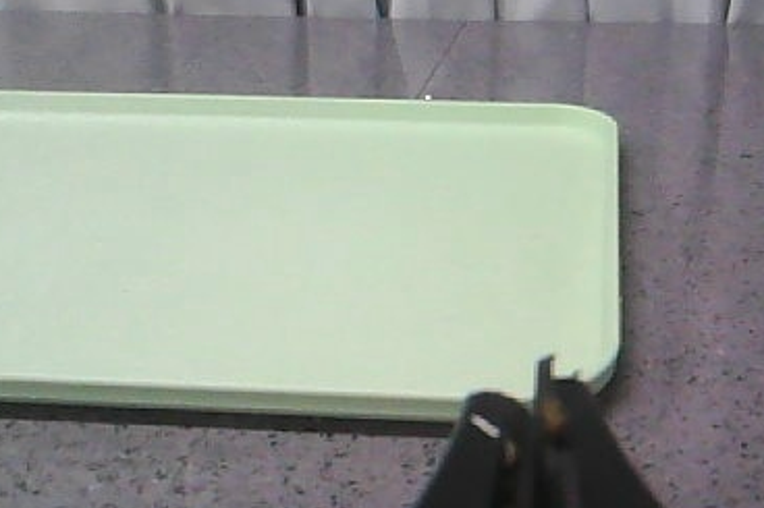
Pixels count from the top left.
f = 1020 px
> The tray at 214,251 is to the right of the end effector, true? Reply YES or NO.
NO
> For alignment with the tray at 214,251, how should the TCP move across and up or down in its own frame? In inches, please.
4.6 inches to the left / 3.5 inches down
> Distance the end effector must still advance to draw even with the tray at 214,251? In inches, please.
approx. 10.1 inches
